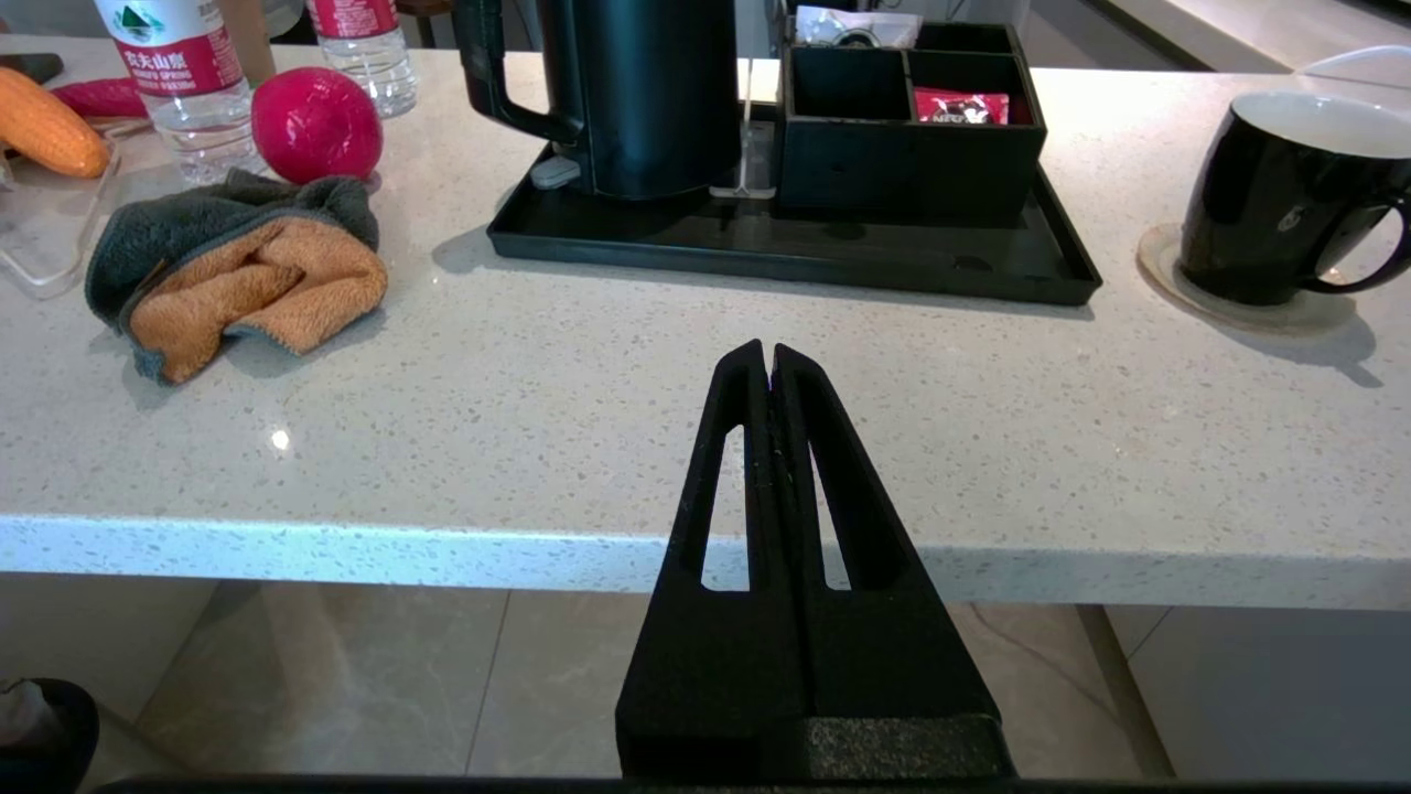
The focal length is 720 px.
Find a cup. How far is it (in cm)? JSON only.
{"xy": [1278, 210], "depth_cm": 37.2}
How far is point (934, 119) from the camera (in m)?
0.49
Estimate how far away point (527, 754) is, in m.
1.06
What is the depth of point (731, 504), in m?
0.30
